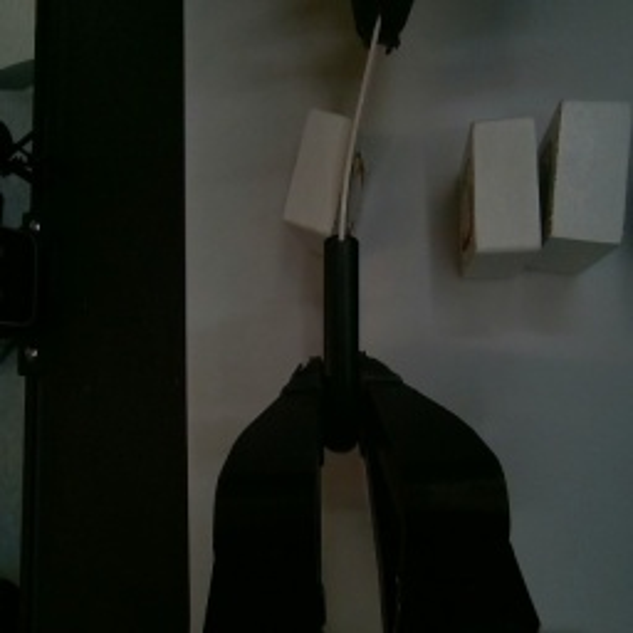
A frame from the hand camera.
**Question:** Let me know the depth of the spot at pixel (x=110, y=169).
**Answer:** Somewhere near 9.5 inches.

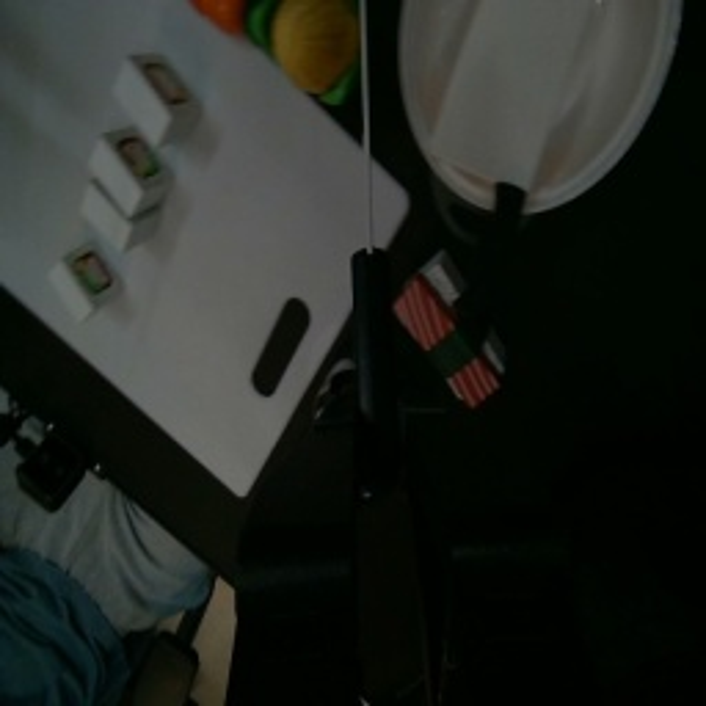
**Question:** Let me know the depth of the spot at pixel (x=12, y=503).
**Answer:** Somewhere near 26.9 inches.

